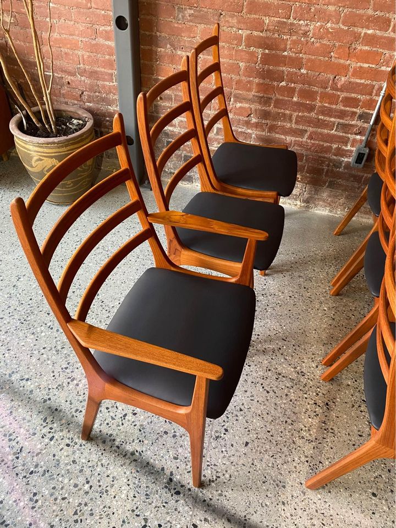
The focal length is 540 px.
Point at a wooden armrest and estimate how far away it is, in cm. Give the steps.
Pixel: (141, 351)
Edges: (67, 325), (221, 375)
Span in the image = sqrt((221 - 67)**2 + (375 - 325)**2) = 162 px
Physical span ~ 32.9 cm
Distance from the camera = focal length * physical span / span in the image = 540 * 32.9 / 162 = 109.7 cm
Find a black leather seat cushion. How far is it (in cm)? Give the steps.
Pixel: (184, 333)
Edges: (94, 352), (252, 323)
Span in the image = sqrt((252 - 94)**2 + (352 - 323)**2) = 161 px
Physical span ~ 39.7 cm
Distance from the camera = focal length * physical span / span in the image = 540 * 39.7 / 161 = 133.2 cm
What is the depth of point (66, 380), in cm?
162.0
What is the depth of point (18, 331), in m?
1.743
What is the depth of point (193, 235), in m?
1.610
